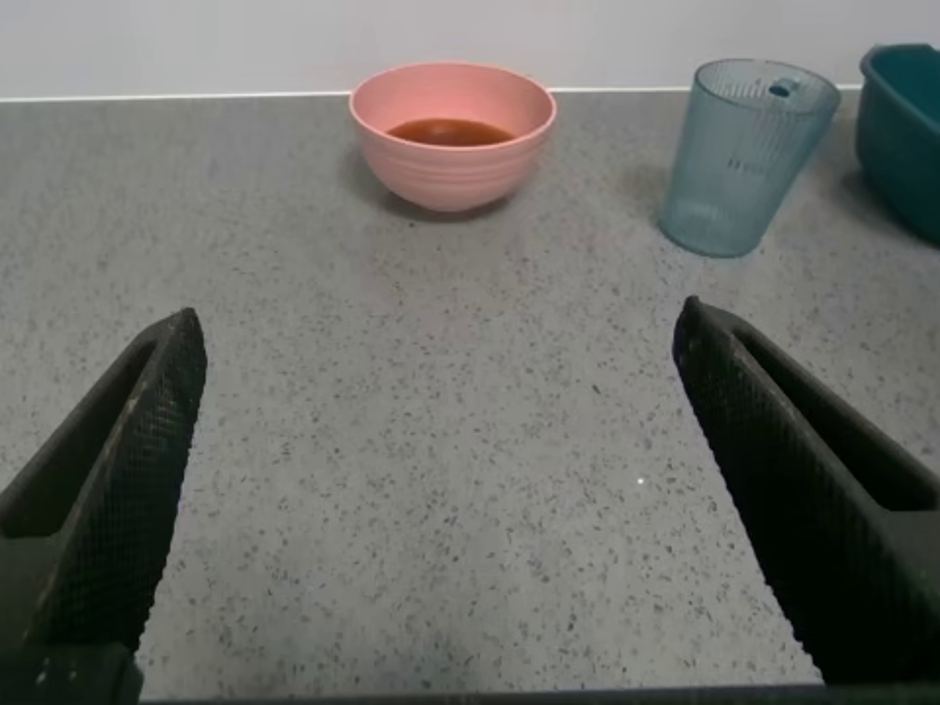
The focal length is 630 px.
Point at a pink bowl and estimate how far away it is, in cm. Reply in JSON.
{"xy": [447, 177], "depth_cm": 42.3}
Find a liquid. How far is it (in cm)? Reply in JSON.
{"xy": [437, 130], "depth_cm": 51.5}
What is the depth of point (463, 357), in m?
0.37
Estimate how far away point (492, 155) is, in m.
0.41
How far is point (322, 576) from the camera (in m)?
0.28
